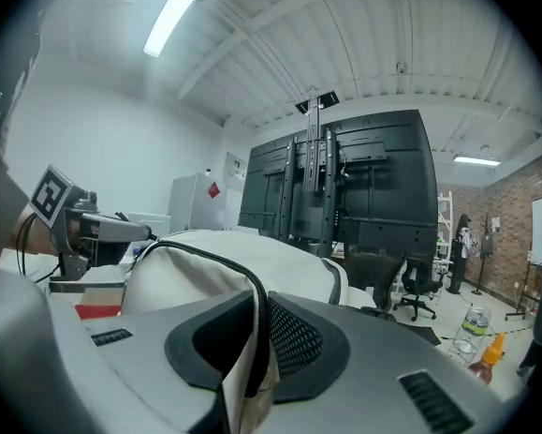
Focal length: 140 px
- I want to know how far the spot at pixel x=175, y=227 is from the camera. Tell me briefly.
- Looks like 147 cm.
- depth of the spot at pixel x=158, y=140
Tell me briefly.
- Approximately 146 cm.
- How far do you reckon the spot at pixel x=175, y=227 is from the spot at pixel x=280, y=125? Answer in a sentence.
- I get 236 cm.
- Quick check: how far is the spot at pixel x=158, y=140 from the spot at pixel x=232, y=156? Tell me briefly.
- 118 cm
